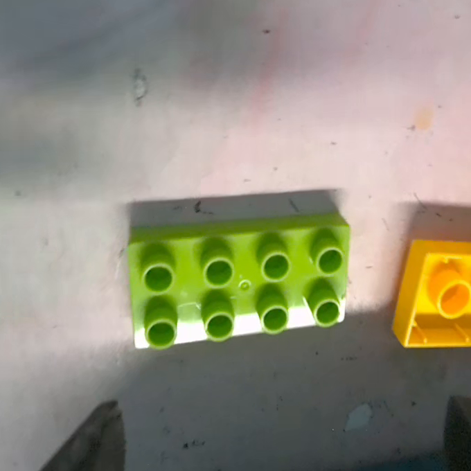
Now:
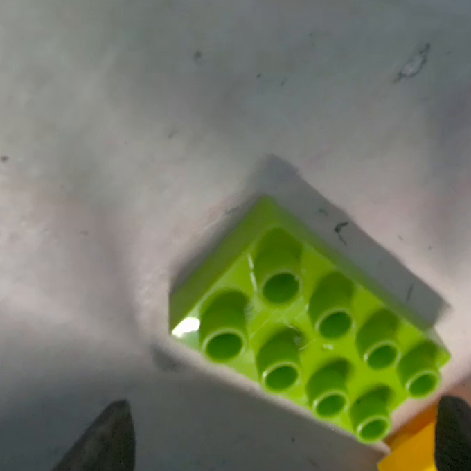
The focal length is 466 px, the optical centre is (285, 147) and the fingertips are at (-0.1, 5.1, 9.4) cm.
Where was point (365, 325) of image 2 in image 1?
[257, 252]
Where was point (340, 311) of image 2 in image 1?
[214, 262]
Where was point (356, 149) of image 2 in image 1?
[158, 159]
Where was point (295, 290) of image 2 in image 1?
[169, 273]
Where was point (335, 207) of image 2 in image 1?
[182, 199]
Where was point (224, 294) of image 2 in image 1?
[146, 303]
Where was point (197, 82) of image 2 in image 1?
[31, 205]
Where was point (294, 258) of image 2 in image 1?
[161, 254]
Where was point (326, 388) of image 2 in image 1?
[263, 310]
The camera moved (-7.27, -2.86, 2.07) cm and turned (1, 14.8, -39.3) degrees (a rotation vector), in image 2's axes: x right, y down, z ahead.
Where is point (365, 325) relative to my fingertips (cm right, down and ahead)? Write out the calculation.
Match in image 1: (257, 252)
Lens distortion: small
Corrected for the turn = (257, 252) rotated by (-1, -14.8, 39.3) degrees = (72, 181)
Parallax in x = 72 - 365 = -293 px
Pixels from centre = 72 - 285 = -213 px
Depth = (focal length * move right - pixels from centre * move ahead) / parallax = (466 * (-7.27) - (-213) * 2.07) / (-293) = (-3387.82 - (-440.91)) / (-293) = -2946.91 / (-293) = 10.1 cm
Right of the camera: about 1.7 cm
Down from the camera: about 3.6 cm
From the fingertips = (right, down, depth) - fingertips = (1.7, 3.6, 10.1) - (-0.1, 5.1, 9.4) = (1.8, -1.5, 0.7) cm
Would the fingertips close on that exact spot? maybe
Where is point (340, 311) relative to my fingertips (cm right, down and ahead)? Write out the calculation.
Match in image 1: (214, 262)
Lens distortion: small
Corrected for the turn = (214, 262) rotated by (-1, -14.8, 39.3) degrees = (24, 161)
Parallax in x = 24 - 340 = -316 px
Pixels from centre = 24 - 285 = -261 px
Depth = (focal length * move right - pixels from centre * move ahead) / parallax = (466 * (-7.27) - (-261) * 2.07) / (-316) = (-3387.82 - (-540.27)) / (-316) = -2847.55 / (-316) = 9.0 cm
Right of the camera: about 1.1 cm
Down from the camera: about 3.0 cm
From the fingertips = (right, down, depth) - fingertips = (1.1, 3.0, 9.0) - (-0.1, 5.1, 9.4) = (1.2, -2.1, -0.4) cm
Would the fingertips close on that exact spot? no
